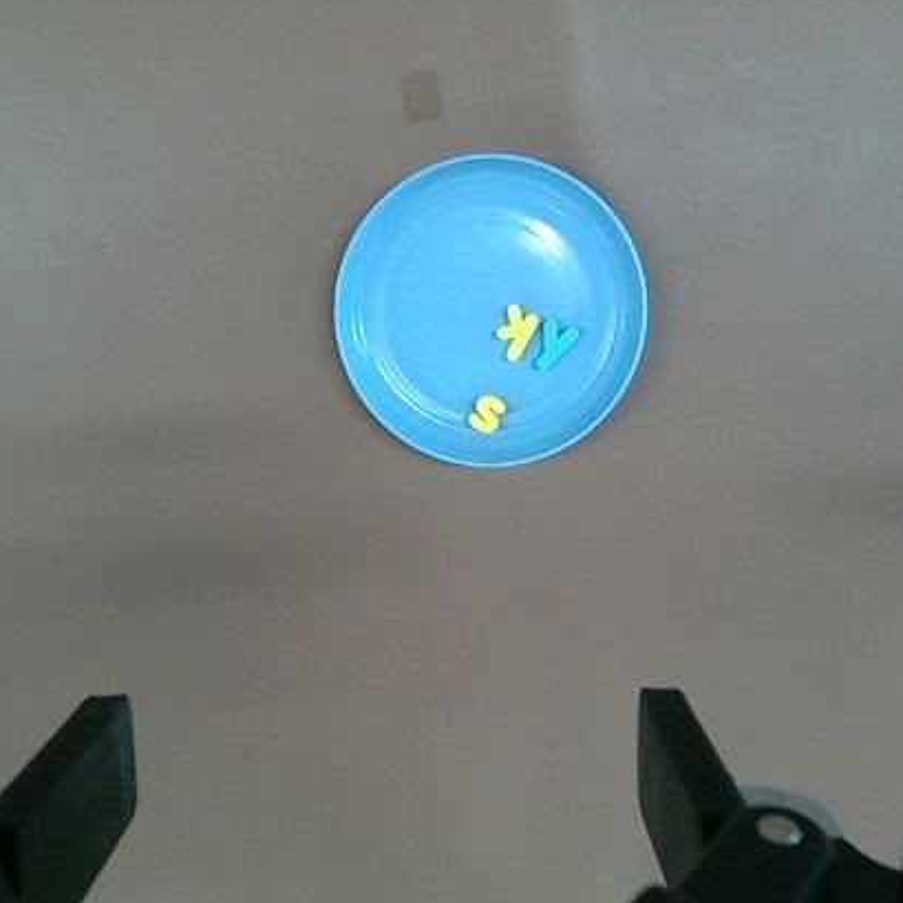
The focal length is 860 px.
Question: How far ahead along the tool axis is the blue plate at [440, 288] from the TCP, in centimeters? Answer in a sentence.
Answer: The remaining forward travel before the fingers are even with the blue plate at [440, 288] is 40.1 cm.

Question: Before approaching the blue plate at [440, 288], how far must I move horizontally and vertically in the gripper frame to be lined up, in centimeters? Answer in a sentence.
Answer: Aligning the claw with the blue plate at [440, 288] in the gripper's own frame takes 0.7 cm to the right and 9.0 cm up.

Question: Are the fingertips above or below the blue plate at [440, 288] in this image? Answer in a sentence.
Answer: In the image, the fingertips are below the blue plate at [440, 288].

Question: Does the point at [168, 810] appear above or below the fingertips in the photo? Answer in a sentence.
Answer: The point at [168, 810] appears below the fingertips in the photo.

